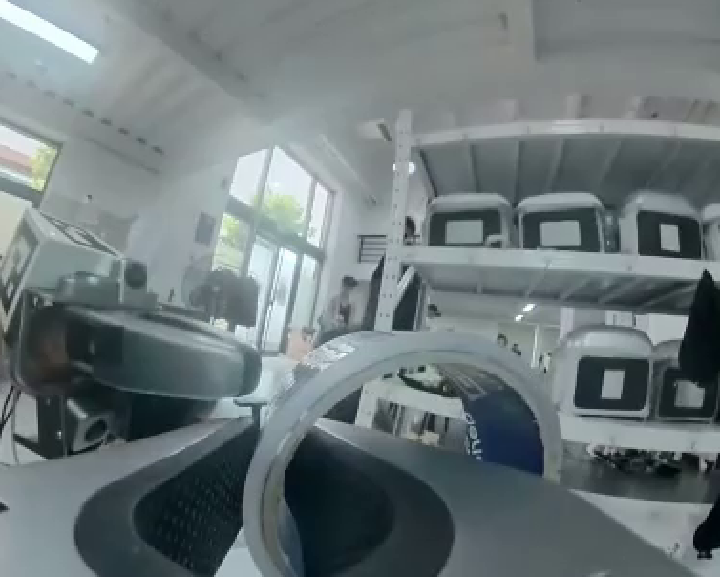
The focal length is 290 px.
How far into the scene is the spot at (277, 190), counting from the camera? I need it in feet. Leave out the unit.
16
Which of the spot at (426, 281) and the spot at (153, 192) is at the front, depth-wise?
spot at (426, 281)
Nearer to camera: the spot at (224, 96), or the spot at (516, 83)?
spot at (516, 83)
Need depth of the spot at (27, 151) from the camera. I need it in feet. Leave out the unit.
5
